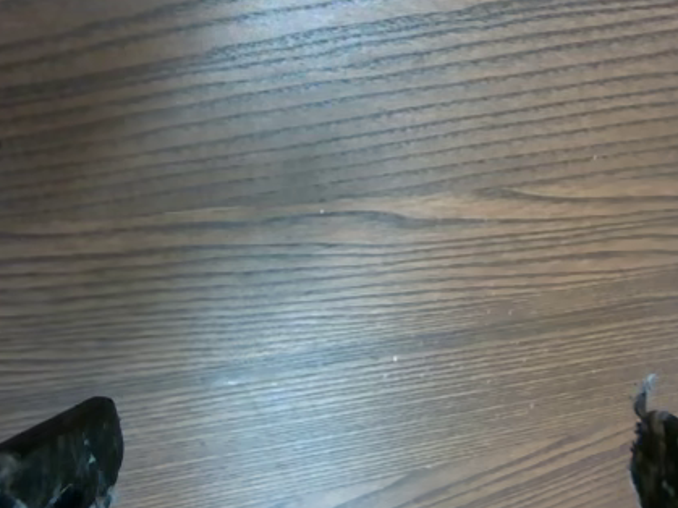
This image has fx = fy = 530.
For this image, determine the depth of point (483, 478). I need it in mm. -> 313
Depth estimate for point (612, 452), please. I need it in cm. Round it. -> 33
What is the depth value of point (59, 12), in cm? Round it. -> 18
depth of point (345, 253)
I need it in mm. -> 235
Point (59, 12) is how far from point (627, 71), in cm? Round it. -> 23
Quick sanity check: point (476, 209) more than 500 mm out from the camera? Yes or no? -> No
